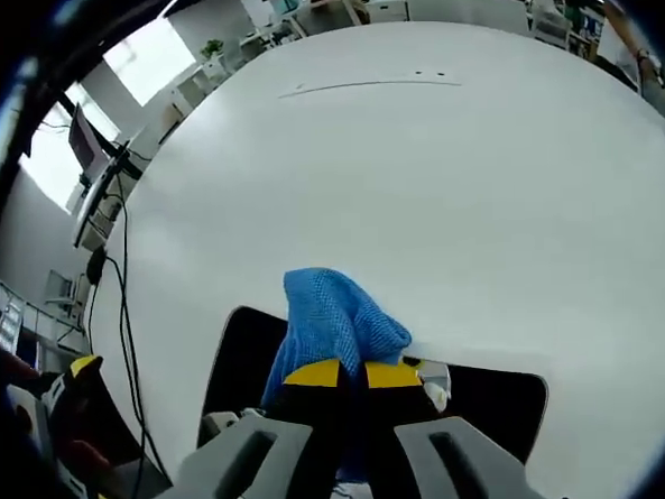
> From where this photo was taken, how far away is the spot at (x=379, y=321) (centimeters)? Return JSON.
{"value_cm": 10.9}
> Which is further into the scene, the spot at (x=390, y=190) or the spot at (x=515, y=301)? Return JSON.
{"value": "spot at (x=390, y=190)"}
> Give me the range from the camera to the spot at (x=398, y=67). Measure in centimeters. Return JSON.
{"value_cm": 29.6}
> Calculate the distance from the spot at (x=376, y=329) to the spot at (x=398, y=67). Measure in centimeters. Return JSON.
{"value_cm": 40.0}
